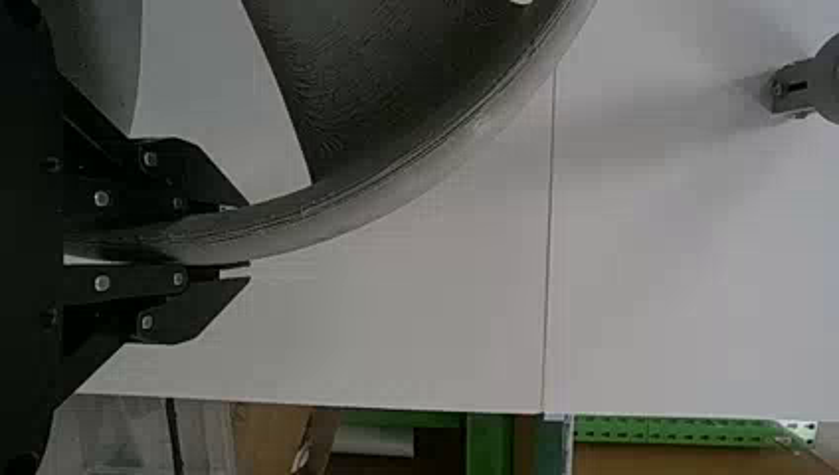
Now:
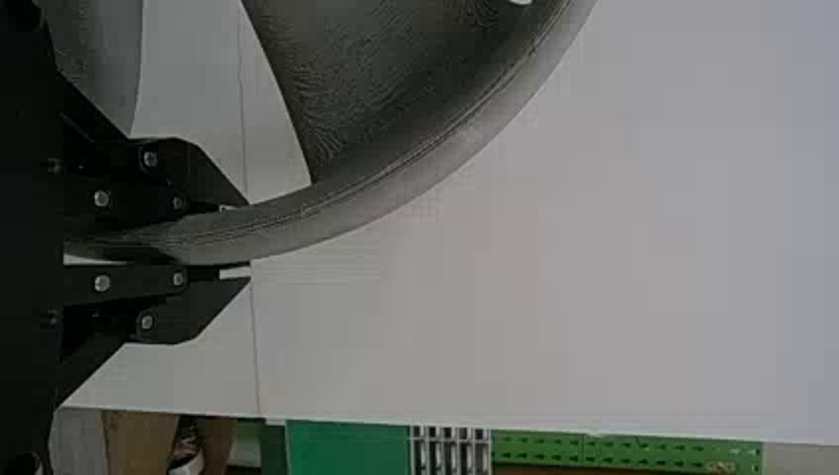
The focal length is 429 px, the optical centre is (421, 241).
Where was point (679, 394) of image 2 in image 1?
out of view
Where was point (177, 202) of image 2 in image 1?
on the gripper
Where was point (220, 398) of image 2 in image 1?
[500, 397]
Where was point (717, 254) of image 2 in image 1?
out of view
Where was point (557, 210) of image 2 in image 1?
out of view
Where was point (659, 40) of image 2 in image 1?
out of view
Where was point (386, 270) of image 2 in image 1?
[695, 266]
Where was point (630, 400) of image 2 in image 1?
out of view
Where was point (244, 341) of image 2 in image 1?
[533, 338]
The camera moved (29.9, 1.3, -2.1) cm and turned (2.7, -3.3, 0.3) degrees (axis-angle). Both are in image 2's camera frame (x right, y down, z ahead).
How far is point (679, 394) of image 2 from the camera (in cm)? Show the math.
Same point in image 1: out of view, so can't triangulate
Estimated depth ≈ 36.7 cm
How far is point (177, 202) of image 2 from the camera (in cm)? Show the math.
Same point in image 1: it moves with the camera, so can't triangulate
Estimated depth ≈ 11.9 cm
